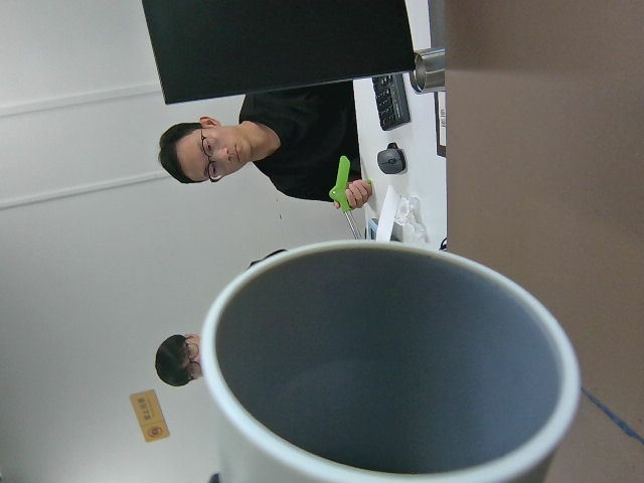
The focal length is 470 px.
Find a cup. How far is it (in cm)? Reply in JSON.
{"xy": [365, 361], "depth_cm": 15.2}
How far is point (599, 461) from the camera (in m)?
0.471
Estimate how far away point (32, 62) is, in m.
2.129
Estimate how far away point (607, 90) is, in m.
0.365
